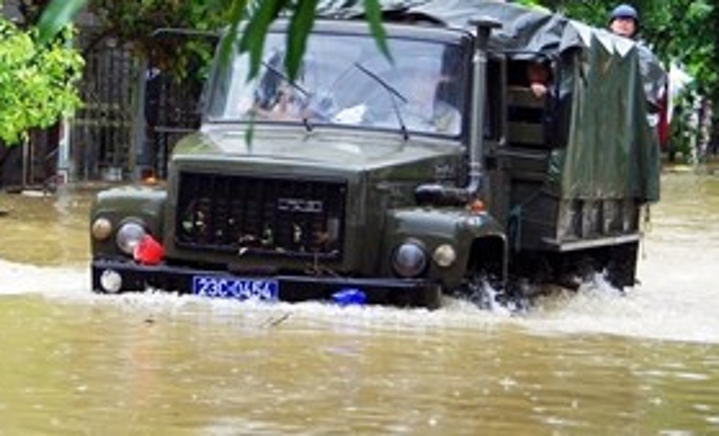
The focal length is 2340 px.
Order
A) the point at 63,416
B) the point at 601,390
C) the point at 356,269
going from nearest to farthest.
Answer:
1. the point at 63,416
2. the point at 601,390
3. the point at 356,269

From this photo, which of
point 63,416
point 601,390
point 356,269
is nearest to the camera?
point 63,416

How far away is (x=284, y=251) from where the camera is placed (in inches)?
594

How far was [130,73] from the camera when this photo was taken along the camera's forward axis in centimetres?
3414

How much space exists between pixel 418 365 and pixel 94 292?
3668 mm

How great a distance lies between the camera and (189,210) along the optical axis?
15278mm

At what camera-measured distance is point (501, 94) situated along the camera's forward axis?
1651 centimetres

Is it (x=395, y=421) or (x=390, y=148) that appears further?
(x=390, y=148)

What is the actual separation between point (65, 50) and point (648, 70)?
7.99 meters

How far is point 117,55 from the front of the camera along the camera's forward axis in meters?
33.7

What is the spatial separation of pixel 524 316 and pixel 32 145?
15.9m

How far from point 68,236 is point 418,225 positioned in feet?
27.6

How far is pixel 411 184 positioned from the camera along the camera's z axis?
50.5 ft

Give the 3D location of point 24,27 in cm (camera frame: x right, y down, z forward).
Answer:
(-415, -236, 2875)

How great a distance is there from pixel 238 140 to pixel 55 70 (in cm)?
1057

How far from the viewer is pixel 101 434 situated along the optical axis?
9873 mm

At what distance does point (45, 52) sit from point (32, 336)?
11987 millimetres

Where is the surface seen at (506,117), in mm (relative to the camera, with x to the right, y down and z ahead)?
(1049, -720, 16834)

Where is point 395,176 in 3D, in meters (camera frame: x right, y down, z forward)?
(0.23, -0.27, 15.19)

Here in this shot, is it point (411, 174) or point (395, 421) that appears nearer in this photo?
point (395, 421)

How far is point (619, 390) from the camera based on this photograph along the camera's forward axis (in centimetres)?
1255

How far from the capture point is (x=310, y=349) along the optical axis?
43.7 feet

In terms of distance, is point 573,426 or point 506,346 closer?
point 573,426
